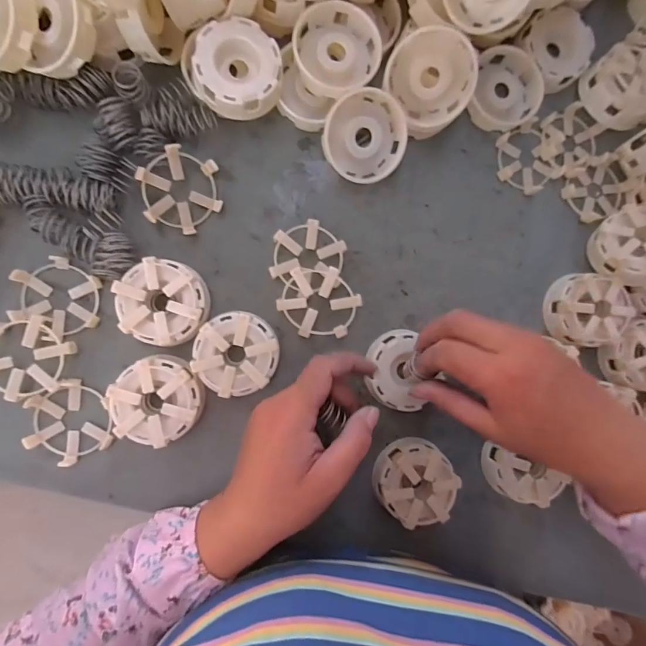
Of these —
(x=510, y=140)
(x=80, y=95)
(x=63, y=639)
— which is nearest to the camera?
(x=63, y=639)

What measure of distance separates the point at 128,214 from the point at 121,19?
130 millimetres

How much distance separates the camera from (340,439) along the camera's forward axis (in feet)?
0.891

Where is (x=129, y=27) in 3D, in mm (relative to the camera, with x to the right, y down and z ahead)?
(-132, -202, 273)

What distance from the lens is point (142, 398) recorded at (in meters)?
0.295

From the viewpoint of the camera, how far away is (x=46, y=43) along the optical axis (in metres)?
0.276

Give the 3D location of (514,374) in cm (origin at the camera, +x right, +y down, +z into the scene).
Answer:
(11.5, 3.1, 23.9)

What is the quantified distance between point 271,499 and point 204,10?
0.344 meters

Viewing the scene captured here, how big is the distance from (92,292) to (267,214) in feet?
0.500

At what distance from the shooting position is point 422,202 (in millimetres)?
354

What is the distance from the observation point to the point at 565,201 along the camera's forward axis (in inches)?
14.69

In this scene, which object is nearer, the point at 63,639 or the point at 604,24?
the point at 63,639

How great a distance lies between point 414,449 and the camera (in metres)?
0.331

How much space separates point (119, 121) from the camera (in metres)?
0.303

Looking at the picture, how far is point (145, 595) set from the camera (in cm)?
25.3

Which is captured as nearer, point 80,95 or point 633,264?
point 80,95

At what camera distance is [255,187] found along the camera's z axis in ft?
1.105

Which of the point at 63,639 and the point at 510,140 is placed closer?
the point at 63,639

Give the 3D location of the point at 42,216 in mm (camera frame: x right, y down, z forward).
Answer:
(-209, -80, 297)

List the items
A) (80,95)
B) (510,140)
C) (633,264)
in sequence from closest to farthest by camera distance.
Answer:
(80,95) → (633,264) → (510,140)

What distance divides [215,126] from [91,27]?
9.7cm

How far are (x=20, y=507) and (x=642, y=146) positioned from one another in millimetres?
1424

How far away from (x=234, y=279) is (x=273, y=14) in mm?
207
